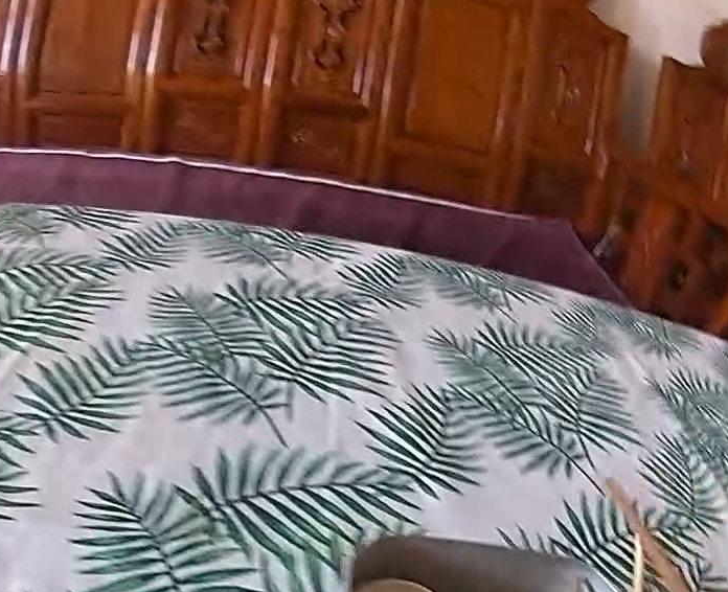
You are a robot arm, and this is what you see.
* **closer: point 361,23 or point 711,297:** point 711,297
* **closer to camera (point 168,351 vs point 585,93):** point 168,351
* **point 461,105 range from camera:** 4 ft
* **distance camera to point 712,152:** 4 ft
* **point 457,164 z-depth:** 4 ft
